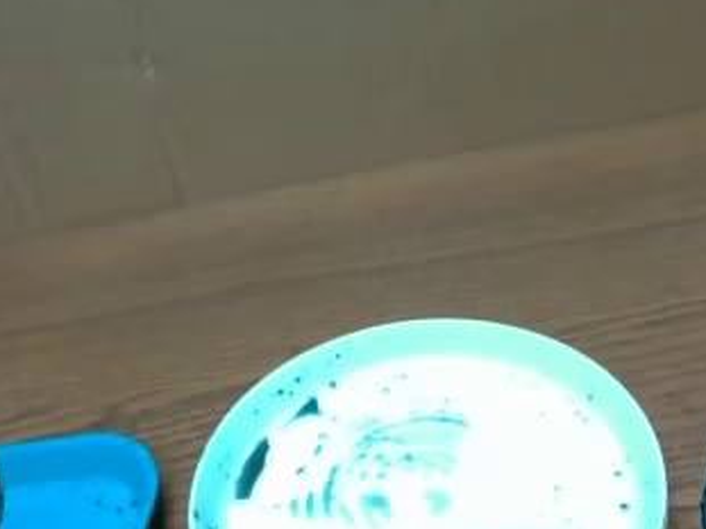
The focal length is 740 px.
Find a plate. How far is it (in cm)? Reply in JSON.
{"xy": [421, 459], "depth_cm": 32.1}
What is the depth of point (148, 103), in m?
0.61
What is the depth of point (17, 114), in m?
0.62
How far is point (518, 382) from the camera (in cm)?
34.9
